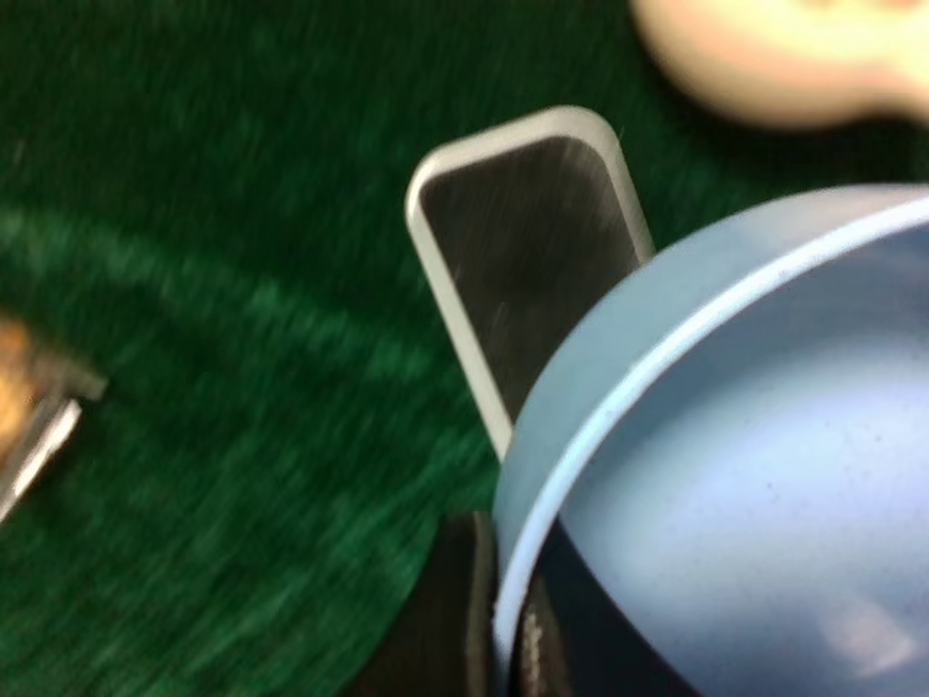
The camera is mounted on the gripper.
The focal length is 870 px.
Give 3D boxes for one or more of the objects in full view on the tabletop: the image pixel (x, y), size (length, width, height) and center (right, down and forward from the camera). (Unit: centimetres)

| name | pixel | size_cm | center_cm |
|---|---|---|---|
| black and silver smartphone | [517, 228] | [8.2, 5.8, 3.1] | [2.1, -2.1, 24.7] |

